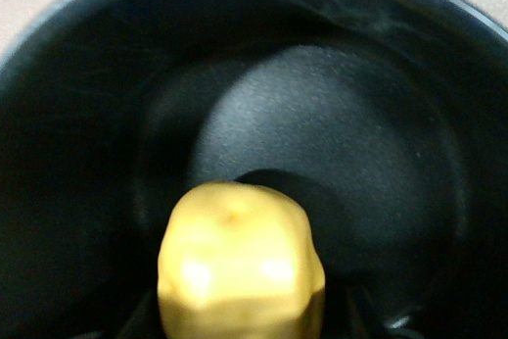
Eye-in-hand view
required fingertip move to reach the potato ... Left by 0.00 metres; up by 0.02 metres; back by 0.04 metres
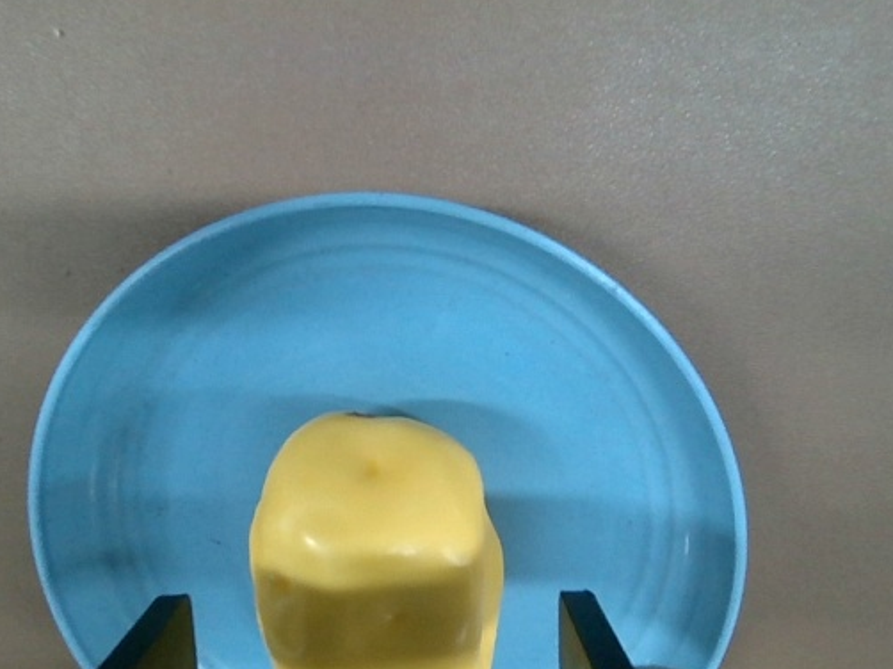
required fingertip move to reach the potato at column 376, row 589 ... Left by 0.00 metres; up by 0.01 metres; back by 0.00 metres
